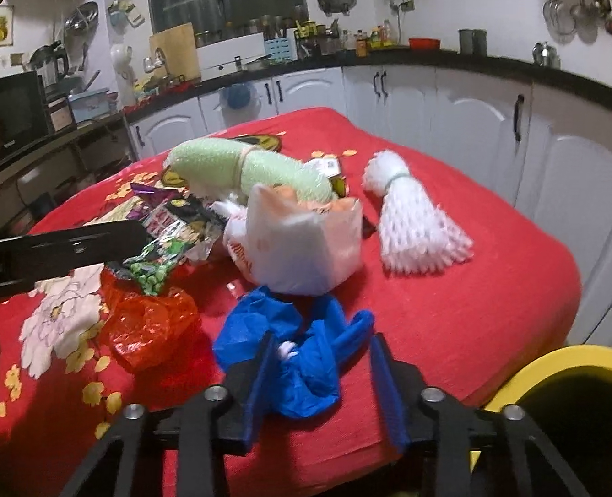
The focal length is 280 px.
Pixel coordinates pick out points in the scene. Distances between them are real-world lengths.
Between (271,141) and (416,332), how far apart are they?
1.255 ft

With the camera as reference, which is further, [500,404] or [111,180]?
[111,180]

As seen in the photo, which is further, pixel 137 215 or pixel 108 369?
pixel 137 215

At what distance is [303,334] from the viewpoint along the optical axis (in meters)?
0.129

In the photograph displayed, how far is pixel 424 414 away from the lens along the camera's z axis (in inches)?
2.56

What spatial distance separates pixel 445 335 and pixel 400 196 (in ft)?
0.319

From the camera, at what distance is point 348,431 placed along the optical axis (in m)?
0.108

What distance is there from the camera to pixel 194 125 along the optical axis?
4.508 ft

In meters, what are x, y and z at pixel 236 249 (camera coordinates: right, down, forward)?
(-0.043, 0.000, 0.171)

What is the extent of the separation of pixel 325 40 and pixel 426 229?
2.102 m

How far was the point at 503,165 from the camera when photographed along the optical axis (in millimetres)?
615

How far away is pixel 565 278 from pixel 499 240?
0.070m

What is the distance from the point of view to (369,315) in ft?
0.443

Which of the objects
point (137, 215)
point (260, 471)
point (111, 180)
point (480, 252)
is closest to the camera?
point (260, 471)

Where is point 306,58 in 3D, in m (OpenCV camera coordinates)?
(-0.020, -1.366, 1.684)

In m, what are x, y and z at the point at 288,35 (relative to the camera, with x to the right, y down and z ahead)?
(-0.159, -1.574, 1.628)

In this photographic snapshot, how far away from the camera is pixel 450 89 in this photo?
27.89 inches

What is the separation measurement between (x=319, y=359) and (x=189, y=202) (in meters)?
0.136

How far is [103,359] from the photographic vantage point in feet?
0.483

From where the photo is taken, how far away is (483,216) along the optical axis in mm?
204

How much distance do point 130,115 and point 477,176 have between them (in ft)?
5.482

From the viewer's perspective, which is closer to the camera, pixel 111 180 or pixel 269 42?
pixel 111 180

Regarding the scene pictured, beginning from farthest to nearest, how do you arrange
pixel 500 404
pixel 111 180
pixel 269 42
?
pixel 269 42 > pixel 111 180 > pixel 500 404
